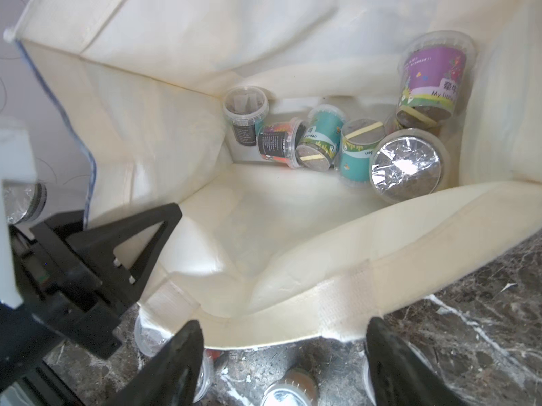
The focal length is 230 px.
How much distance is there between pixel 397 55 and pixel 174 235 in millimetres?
298

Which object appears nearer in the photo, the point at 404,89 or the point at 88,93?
the point at 88,93

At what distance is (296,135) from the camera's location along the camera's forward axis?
32.2 cm

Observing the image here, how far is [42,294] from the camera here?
13.3cm

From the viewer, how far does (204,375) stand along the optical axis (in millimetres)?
292

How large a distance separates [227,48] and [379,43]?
6.48 inches

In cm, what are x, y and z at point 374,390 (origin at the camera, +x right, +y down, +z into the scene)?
(4.0, 6.7, 8.5)

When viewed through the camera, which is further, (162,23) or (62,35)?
(162,23)

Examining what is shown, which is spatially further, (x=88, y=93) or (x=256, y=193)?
(x=256, y=193)

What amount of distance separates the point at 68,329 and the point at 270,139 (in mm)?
275

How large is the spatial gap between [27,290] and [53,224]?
46 millimetres

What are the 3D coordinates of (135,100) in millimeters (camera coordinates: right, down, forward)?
(-115, -82, 200)

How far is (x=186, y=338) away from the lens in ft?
0.273

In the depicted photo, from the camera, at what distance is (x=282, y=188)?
346 mm

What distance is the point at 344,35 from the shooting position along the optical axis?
0.793 feet

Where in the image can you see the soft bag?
(277,228)

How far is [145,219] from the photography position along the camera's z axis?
0.602 ft

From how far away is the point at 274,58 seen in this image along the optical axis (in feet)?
0.903
